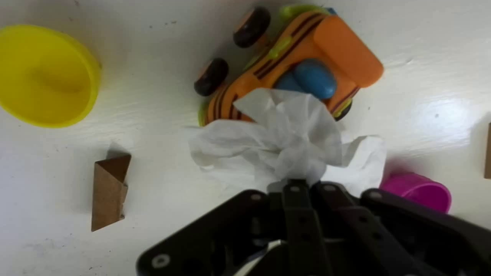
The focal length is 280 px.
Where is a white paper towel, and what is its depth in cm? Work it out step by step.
Pixel: (284, 147)
Endpoints: (284, 178), (293, 91)
Size in pixels = √((293 - 284)² + (178 - 91)²) = 87 px
Real size ≈ 4.6 cm
Depth = focal length × real size / size in pixels = 280 × 4.6 / 87 = 14.8 cm
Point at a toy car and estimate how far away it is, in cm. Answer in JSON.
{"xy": [317, 61], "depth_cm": 16.1}
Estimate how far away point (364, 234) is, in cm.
9.0
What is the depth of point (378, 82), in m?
0.233
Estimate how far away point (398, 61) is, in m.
0.228
